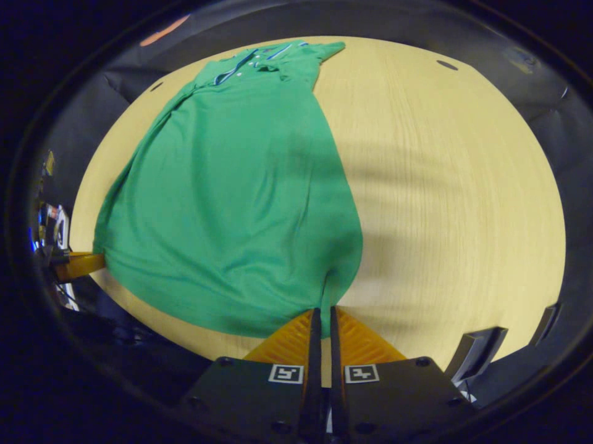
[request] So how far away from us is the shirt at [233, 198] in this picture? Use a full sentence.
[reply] The shirt at [233, 198] has a depth from the camera of 6.3 inches.
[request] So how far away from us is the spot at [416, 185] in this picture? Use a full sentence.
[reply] The spot at [416, 185] has a depth from the camera of 5.3 inches.
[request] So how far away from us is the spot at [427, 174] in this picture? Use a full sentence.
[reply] The spot at [427, 174] has a depth from the camera of 5.3 inches.
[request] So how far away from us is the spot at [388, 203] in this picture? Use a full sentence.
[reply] The spot at [388, 203] has a depth from the camera of 5.3 inches.
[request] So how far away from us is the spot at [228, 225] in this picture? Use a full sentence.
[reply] The spot at [228, 225] has a depth from the camera of 6.1 inches.
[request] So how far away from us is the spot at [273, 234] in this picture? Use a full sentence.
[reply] The spot at [273, 234] has a depth from the camera of 5.7 inches.
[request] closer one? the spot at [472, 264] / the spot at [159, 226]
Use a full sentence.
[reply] Of the spot at [472, 264] and the spot at [159, 226], the shallower in depth is the spot at [472, 264].
